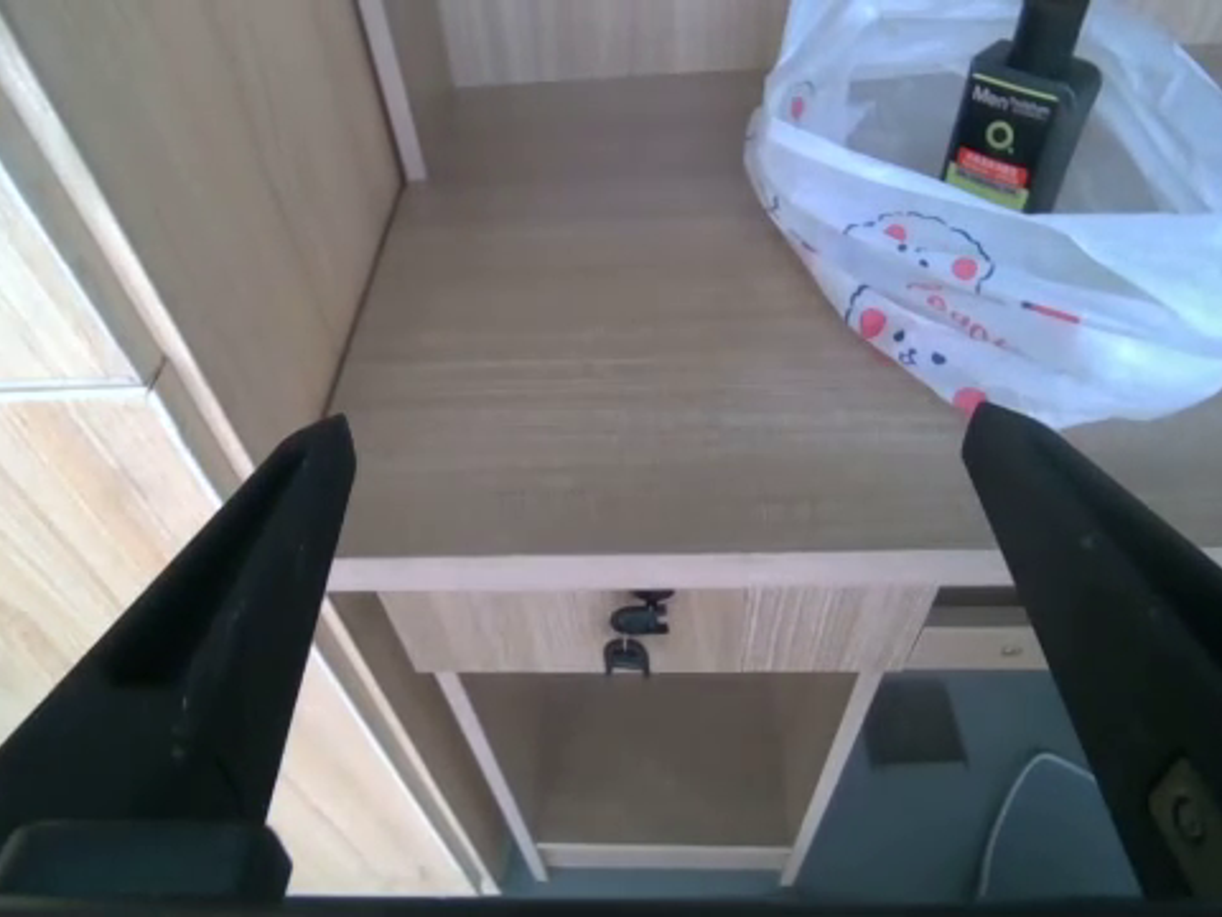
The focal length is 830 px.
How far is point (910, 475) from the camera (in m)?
0.403
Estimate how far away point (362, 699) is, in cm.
52.0
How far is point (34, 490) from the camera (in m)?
0.358
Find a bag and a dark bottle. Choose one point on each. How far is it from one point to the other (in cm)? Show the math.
Bag: at (1083, 314), depth ≈ 36.5 cm
Dark bottle: at (1032, 85), depth ≈ 43.8 cm
Offset across the image ≈ 13.7 cm
Depth offset = 43.8 - 36.5 = 7.3 cm
Straight-line distance = sqrt(offset across the image^2 + depth offset^2) = sqrt(13.7^2 + 7.3^2) = 15.5 cm
